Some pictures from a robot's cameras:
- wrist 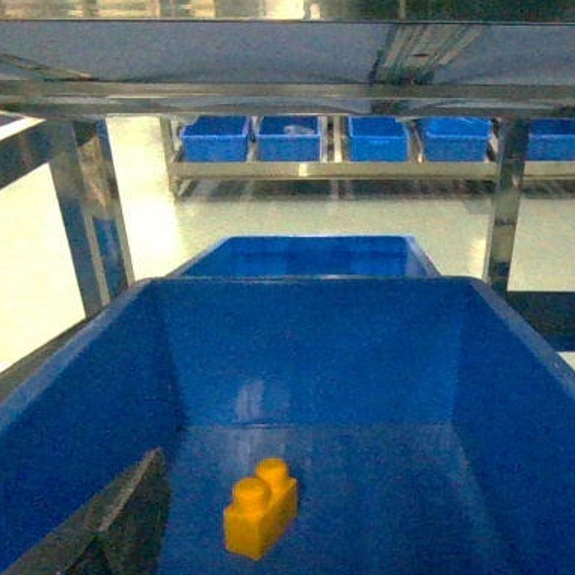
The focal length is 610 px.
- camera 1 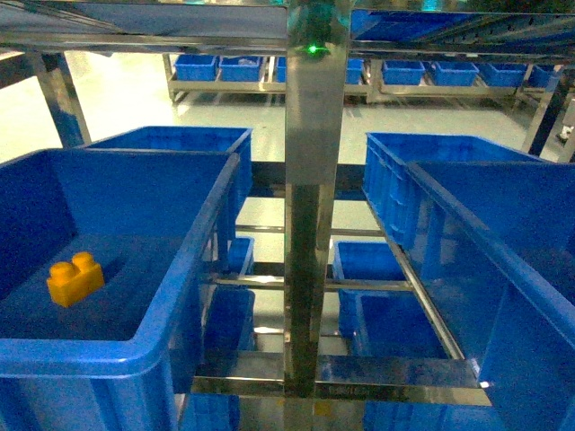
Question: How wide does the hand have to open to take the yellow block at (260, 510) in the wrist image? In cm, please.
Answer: ~7.6 centimeters

